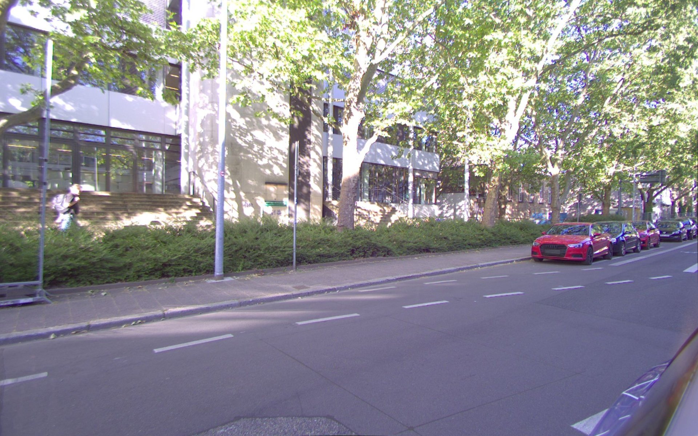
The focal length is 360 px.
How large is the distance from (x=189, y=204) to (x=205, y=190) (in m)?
1.47

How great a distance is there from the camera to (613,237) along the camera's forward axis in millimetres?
15156

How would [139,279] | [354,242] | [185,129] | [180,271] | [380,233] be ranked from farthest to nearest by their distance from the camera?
1. [185,129]
2. [380,233]
3. [354,242]
4. [180,271]
5. [139,279]

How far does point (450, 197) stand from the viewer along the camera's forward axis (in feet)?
145

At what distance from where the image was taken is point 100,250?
711cm

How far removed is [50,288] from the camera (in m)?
6.30

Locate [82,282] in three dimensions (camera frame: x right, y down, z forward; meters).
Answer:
(-4.84, 1.22, 6.67)

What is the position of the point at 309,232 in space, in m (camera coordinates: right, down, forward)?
(-1.01, 0.53, 10.68)

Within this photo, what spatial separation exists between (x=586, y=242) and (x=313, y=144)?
1312 cm

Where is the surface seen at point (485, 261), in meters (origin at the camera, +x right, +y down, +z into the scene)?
(4.64, 1.52, 11.87)

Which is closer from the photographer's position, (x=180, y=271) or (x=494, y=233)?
(x=180, y=271)

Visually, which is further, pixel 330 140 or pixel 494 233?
pixel 330 140

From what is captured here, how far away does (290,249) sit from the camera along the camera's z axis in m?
9.62

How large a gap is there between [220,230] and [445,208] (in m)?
39.1

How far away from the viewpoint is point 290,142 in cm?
1863

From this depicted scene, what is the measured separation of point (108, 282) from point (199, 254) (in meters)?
1.86

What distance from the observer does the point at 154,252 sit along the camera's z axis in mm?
7783

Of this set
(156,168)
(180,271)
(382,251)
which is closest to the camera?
(180,271)

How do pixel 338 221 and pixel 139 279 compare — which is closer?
pixel 139 279

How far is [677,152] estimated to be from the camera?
1253 inches

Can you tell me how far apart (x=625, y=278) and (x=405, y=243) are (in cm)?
610

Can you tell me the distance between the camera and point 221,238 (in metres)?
9.22

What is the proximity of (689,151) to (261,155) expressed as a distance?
38419 millimetres
